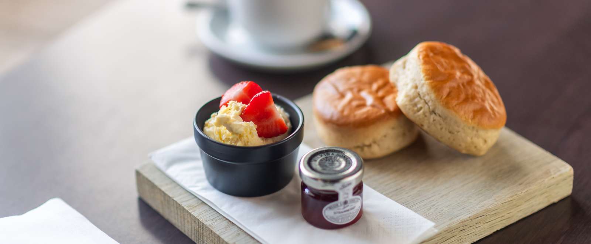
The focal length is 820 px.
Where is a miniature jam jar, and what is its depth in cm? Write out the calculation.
Pixel: (331, 187)
Edge pixels: (330, 147), (332, 228)
Size in the image = sqrt((332 - 330)^2 + (228 - 147)^2) = 81 px
True size ≈ 5.4 cm
Depth = focal length * true size / size in the image = 820 * 5.4 / 81 = 54.7 cm
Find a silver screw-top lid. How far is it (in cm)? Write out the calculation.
Pixel: (330, 168)
Edge pixels: (300, 169), (363, 165)
Size in the image = sqrt((363 - 300)^2 + (169 - 165)^2) = 63 px
True size ≈ 4.2 cm
Depth = focal length * true size / size in the image = 820 * 4.2 / 63 = 54.7 cm
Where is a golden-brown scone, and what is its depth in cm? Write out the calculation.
Pixel: (449, 97)
Edge pixels: (405, 56), (495, 141)
Size in the image = sqrt((495 - 405)^2 + (141 - 56)^2) = 124 px
True size ≈ 9.4 cm
Depth = focal length * true size / size in the image = 820 * 9.4 / 124 = 62.2 cm
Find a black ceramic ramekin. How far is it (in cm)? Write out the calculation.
Pixel: (249, 159)
Edge pixels: (202, 159), (297, 153)
Size in the image = sqrt((297 - 202)^2 + (159 - 153)^2) = 95 px
True size ≈ 6.7 cm
Depth = focal length * true size / size in the image = 820 * 6.7 / 95 = 57.8 cm
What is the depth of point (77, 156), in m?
0.677
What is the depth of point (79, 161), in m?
0.670
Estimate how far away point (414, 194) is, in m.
0.595
